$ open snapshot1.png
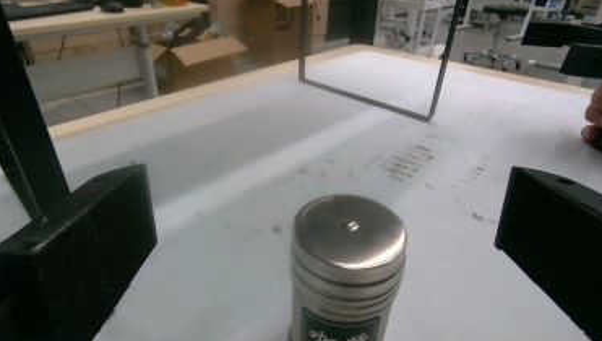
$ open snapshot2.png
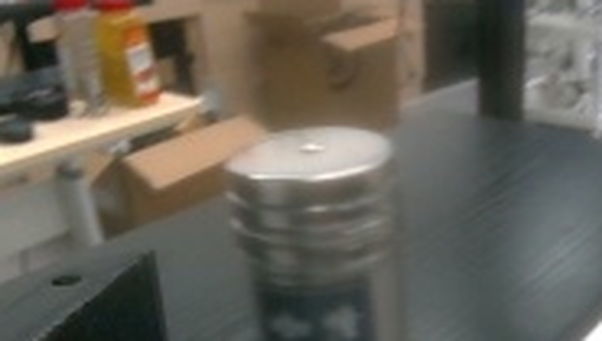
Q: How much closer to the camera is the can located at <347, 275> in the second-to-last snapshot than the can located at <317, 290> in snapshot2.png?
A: 5.5 cm
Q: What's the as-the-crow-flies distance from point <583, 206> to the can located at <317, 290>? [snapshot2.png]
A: Roughly 19.8 cm
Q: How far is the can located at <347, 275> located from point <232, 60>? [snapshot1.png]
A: Roughly 246.8 cm
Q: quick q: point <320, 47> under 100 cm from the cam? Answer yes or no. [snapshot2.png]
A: No
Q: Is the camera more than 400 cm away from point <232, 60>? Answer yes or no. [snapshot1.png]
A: No
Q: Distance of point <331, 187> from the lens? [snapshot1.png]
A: Roughly 28.4 cm
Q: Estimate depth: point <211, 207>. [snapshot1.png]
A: Roughly 25.8 cm
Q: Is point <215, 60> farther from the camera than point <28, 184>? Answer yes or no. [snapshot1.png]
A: Yes
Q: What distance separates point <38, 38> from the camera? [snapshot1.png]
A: Roughly 99.0 cm
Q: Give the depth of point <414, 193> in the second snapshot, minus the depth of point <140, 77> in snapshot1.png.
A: -136.9 cm
